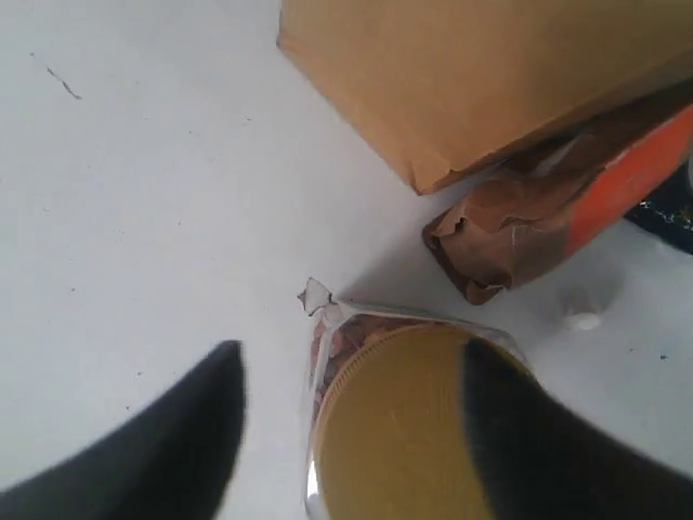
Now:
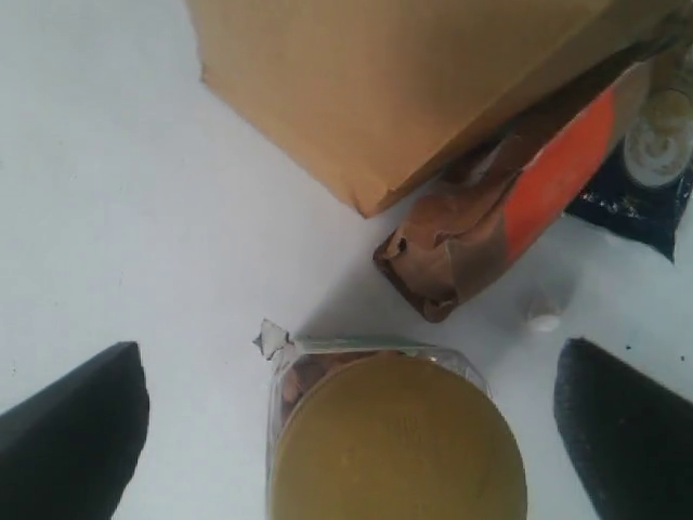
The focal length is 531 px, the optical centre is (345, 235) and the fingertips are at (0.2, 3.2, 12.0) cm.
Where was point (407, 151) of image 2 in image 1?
[487, 134]
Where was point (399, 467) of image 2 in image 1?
[443, 430]
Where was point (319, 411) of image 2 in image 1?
[374, 367]
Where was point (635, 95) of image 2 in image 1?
out of view
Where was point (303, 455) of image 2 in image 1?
[354, 405]
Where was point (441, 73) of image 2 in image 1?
[548, 62]
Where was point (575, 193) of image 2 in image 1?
[641, 198]
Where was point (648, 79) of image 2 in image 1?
out of view
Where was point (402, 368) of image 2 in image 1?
[455, 340]
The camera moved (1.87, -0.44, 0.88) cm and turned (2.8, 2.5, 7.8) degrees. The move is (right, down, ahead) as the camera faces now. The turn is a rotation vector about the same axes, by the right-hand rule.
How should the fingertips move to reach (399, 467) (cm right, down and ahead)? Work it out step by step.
Match in image 1: (443, 430)
Lens distortion: small
With the camera's turn undone = (443, 430) rotated by (-2.8, -2.5, -7.8) degrees = (448, 444)
Shift in x = 448 - 399 = 49 px
Pixels from centre = 448 - 345 = 103 px
Depth = (focal length · move right - pixels from centre · move ahead) / shift = (531 · 1.87 - 103 · 0.88) / 49 = (992.97 - 90.64) / 49 = 902.33 / 49 = 18.4 cm
Right of the camera ≈ 1.8 cm
Down from the camera ≈ 7.9 cm
From the fingertips = (right, down, depth) - fingertips = (1.8, 7.9, 18.4) - (0.2, 3.2, 12.0) = (1.6, 4.7, 6.4) cm
Between the fingers? no
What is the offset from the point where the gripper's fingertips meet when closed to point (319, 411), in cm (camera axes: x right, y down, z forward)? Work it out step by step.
Match in image 1: (374, 367)
Lens distortion: small
With the camera's turn undone = (374, 367) rotated by (-2.8, -2.5, -7.8) degrees = (371, 391)
Shift in x = 371 - 319 = 52 px
Pixels from centre = 371 - 345 = 26 px
Depth = (focal length · move right - pixels from centre · move ahead) / shift = (531 · 1.87 - 26 · 0.88) / 52 = (992.97 - 22.88) / 52 = 970.09 / 52 = 18.7 cm
Right of the camera = (x - centre x) · depth / focal length = (319 - 345) · 18.7 / 531 = -0.9 cm
Down from the camera = (y - centre y) · depth / focal length = (411 - 235) · 18.7 / 531 = 6.2 cm
From the fingertips = (right, down, depth) - fingertips = (-0.9, 6.2, 18.7) - (0.2, 3.2, 12.0) = (-1.1, 3.0, 6.7) cm
Between the fingers? no
